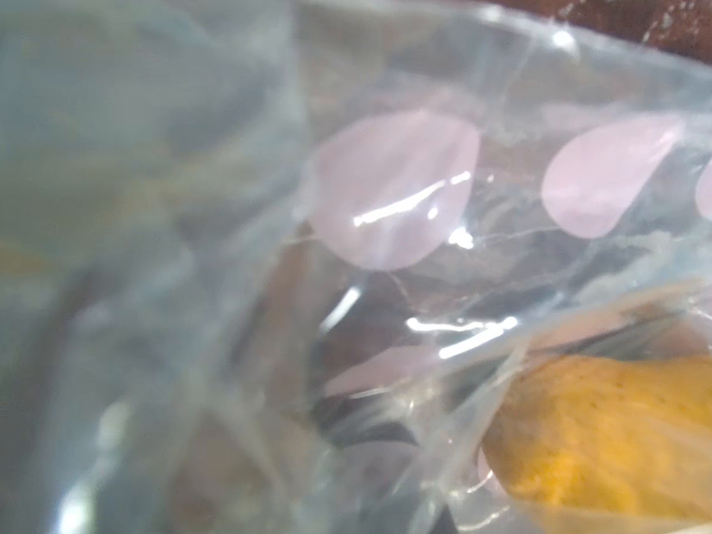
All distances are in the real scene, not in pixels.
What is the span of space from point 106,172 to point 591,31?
0.094 metres

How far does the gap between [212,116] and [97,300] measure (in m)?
0.034

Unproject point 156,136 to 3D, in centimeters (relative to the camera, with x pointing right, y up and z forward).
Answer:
(-3.0, 1.9, 6.6)

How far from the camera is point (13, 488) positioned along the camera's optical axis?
74mm

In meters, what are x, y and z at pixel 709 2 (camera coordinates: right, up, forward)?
(0.083, 0.059, 0.083)

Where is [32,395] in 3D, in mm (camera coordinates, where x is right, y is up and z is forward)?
(-52, -20, 71)

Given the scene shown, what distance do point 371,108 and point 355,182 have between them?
13 millimetres

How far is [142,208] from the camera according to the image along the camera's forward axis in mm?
68

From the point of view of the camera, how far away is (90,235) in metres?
0.068

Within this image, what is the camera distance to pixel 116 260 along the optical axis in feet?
0.227

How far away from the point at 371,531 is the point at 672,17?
12.5 centimetres

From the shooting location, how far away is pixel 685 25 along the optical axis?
0.083 m

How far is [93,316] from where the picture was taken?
7.0cm

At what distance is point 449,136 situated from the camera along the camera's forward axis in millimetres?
76

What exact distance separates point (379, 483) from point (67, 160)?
0.076m

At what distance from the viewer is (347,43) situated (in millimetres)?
69

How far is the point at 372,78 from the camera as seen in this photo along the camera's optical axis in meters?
0.071

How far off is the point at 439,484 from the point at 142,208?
0.076m
